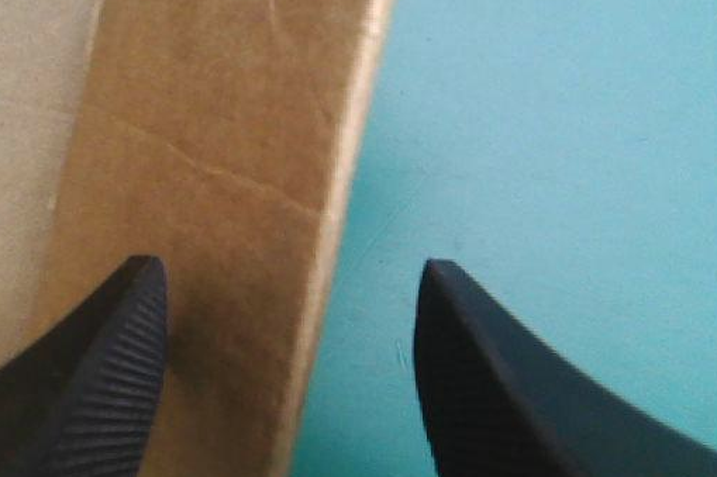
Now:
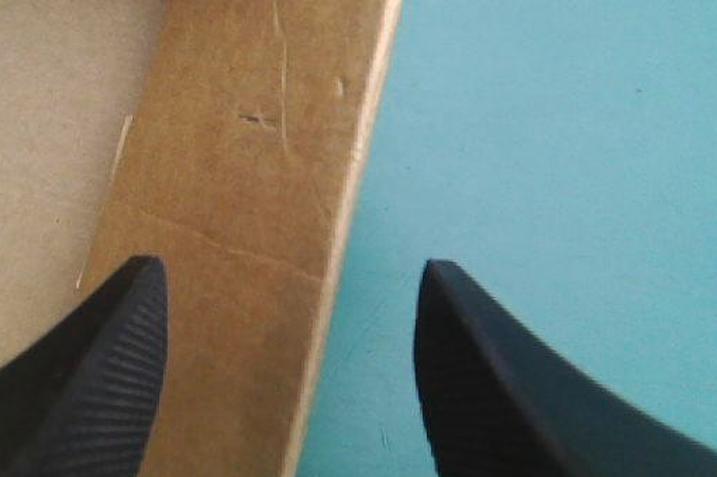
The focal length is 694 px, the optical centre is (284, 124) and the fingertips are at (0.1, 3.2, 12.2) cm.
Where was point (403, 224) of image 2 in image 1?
[424, 111]
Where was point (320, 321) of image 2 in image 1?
[319, 270]
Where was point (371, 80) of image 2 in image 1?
out of view
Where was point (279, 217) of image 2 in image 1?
[265, 123]
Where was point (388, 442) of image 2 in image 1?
[402, 359]
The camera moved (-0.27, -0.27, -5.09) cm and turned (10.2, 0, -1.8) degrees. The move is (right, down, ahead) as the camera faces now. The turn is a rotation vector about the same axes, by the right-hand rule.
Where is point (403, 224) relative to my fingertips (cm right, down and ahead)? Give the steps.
In image 1: (424, 111)
Lens distortion: small
Without the rotation = (424, 111) rotated by (-10.2, 0, 1.8) degrees = (424, 240)
Disparity in x = 424 − 403 = 21 px
Pixels from centre = 424 − 284 = 140 px
Depth = (focal length × move right − pixels from centre × move ahead) ÷ disparity = (694 × (-0.27) − 140 × (-5.09)) ÷ 21 = (-187.38 − (-712.6)) ÷ 21 = 525.22 ÷ 21 = 25.0 cm
Right of the camera = (x − centre x) × depth ÷ focal length = (403 − 284) × 25.0 ÷ 694 = 4.3 cm
Down from the camera = (y − centre y) × depth ÷ focal length = (224 − 124) × 25.0 ÷ 694 = 3.6 cm
Offset = (right, down, depth) − fingertips = (4.3, 3.6, 25.0) − (0.1, 3.2, 12.2) = (4.2, 0.4, 12.8) cm
Between the fingers? no
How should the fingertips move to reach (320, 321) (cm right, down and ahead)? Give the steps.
In image 1: (319, 270)
Lens distortion: small
Without the rotation = (319, 270) rotated by (-10.2, 0, 1.8) degrees = (314, 407)
Disparity in y = 407 − 321 = 86 px
Pixels from centre = 407 − 124 = 283 px
Depth = (focal length × move down − pixels from centre × move ahead) ÷ disparity = (694 × (-0.27) − 283 × (-5.09)) ÷ 86 = (-187.38 − (-1440.47)) ÷ 86 = 1253.09 ÷ 86 = 14.6 cm
Right of the camera = (x − centre x) × depth ÷ focal length = (320 − 284) × 14.6 ÷ 694 = 0.8 cm
Down from the camera = (y − centre y) × depth ÷ focal length = (321 − 124) × 14.6 ÷ 694 = 4.1 cm
Offset = (right, down, depth) − fingertips = (0.8, 4.1, 14.6) − (0.1, 3.2, 12.2) = (0.7, 0.9, 2.4) cm
Between the fingers? no
